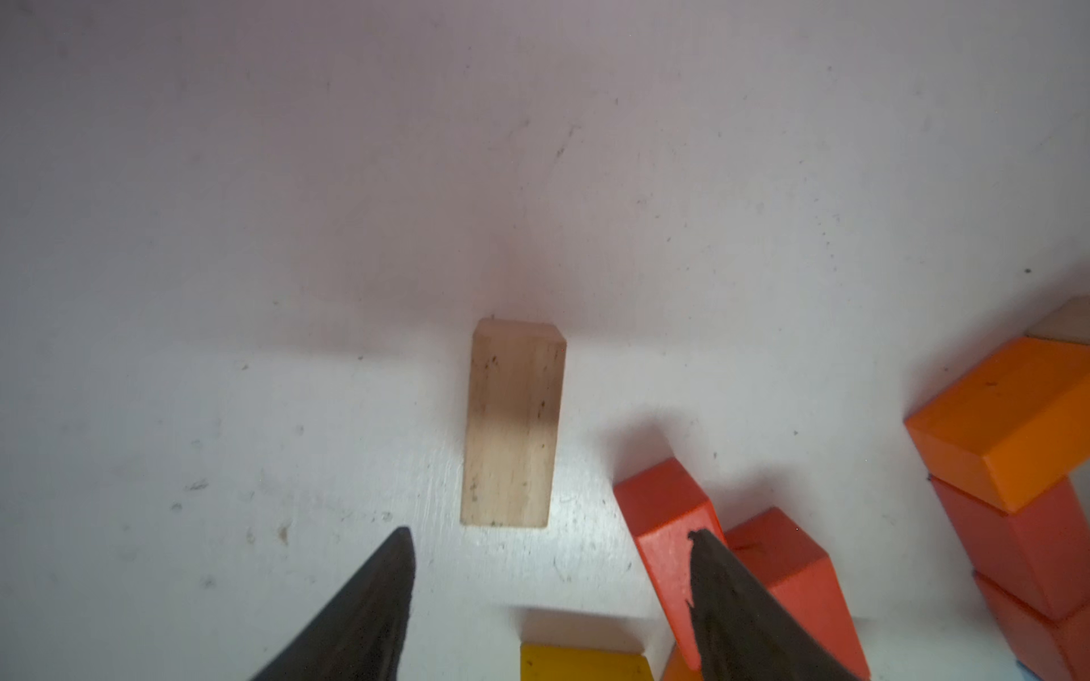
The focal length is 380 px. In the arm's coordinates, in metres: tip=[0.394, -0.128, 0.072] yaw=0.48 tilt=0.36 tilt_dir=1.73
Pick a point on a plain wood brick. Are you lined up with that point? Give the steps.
Plain wood brick: pixel (511, 421)
Going straight down, the gripper lands at: (535, 485)
Offset right in the picture ≈ -0.007 m
Offset up in the picture ≈ 0.021 m
Picture right, in the arm's axes = (cos(yaw), sin(yaw)) = (cos(0.48), sin(0.48)) = (0.887, 0.462)
Picture up, in the arm's axes = (-sin(yaw), cos(yaw)) = (-0.462, 0.887)
Move = offset right × picture right + offset up × picture up = -0.007 × (0.887, 0.462) + 0.021 × (-0.462, 0.887) = (-0.016, 0.015) m
New position = tip + move = (0.394, -0.128) + (-0.016, 0.015) = (0.378, -0.113) m
Length of the move = √((-0.016)² + 0.015²) = 0.022 m
Lined up (within 0.02 m)? 0.022 ≥ 0.02, so no
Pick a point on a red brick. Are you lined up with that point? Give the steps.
Red brick: pixel (666, 531)
Going straight down, the gripper lands at: (535, 485)
Offset right in the picture ≈ 0.045 m
Offset up in the picture ≈ -0.018 m
Picture right, in the arm's axes = (cos(yaw), sin(yaw)) = (cos(0.48), sin(0.48)) = (0.887, 0.462)
Picture up, in the arm's axes = (-sin(yaw), cos(yaw)) = (-0.462, 0.887)
Move = offset right × picture right + offset up × picture up = 0.045 × (0.887, 0.462) + (-0.018) × (-0.462, 0.887) = (0.048, 0.005) m
New position = tip + move = (0.394, -0.128) + (0.048, 0.005) = (0.442, -0.123) m
Length of the move = √(0.048² + 0.005²) = 0.048 m
Lined up (within 0.02 m)? 0.048 ≥ 0.02, so no
